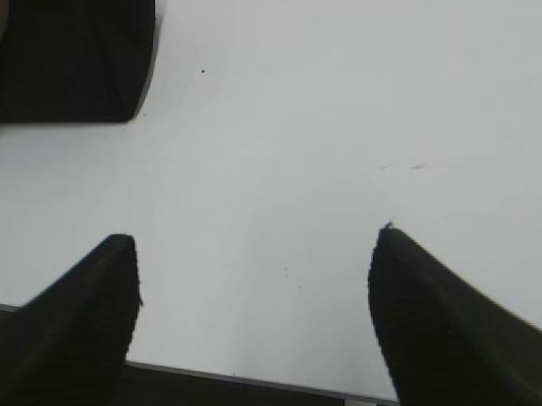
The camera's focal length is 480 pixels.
Would you say the end effector should go up or down, in its camera view, to point directly at the bag at (71, 40)?
[1] up [2] down
[1] up
Along the gripper's pointing direction, would the bag at (71, 40) lie beyond a 400 mm advance?
[1] No [2] Yes
[1] No
Tell me the sideways offset of the bag at (71, 40) relative to the end effector.
[1] left by 132 mm [2] right by 132 mm
[1] left by 132 mm
